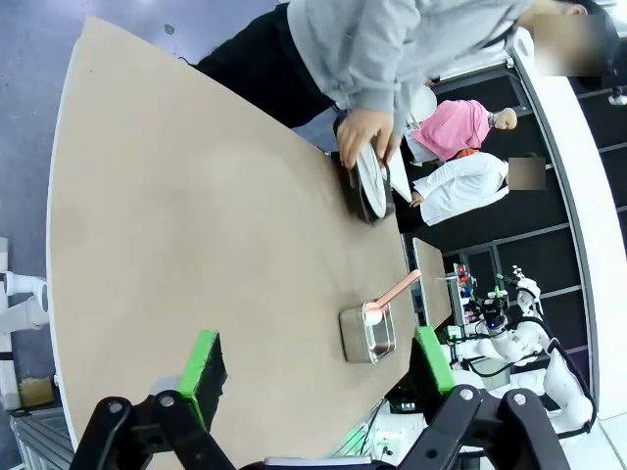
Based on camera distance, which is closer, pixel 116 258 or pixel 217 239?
pixel 116 258

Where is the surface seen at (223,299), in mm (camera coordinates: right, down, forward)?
(-106, 70, 413)

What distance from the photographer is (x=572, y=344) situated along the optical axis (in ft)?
11.43

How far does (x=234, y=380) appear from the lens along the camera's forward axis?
390mm

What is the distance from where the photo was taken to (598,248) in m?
3.19

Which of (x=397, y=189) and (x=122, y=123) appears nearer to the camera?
(x=122, y=123)

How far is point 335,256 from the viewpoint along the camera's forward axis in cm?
73.2

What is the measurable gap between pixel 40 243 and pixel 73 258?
2.731 feet

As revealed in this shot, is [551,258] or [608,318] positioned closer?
[608,318]

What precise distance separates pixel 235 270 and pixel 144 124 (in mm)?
211

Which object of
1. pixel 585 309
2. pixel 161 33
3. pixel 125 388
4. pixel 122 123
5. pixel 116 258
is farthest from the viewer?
pixel 585 309

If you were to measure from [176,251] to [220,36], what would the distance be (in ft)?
6.45

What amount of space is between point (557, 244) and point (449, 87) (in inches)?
100.58

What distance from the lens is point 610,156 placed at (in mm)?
3146

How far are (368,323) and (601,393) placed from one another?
4.37 meters

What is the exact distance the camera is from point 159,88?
1.256 ft

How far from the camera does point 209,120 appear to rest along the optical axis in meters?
0.46

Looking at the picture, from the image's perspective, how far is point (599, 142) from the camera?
323.6 cm

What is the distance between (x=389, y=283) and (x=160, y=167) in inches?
31.44

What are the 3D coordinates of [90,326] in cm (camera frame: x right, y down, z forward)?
(-18.7, 7.3, 25.3)

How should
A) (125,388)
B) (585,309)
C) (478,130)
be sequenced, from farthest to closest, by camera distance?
(585,309), (478,130), (125,388)

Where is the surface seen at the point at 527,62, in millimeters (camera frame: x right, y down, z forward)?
(2844, -2359, 3680)

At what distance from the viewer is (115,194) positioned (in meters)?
0.31
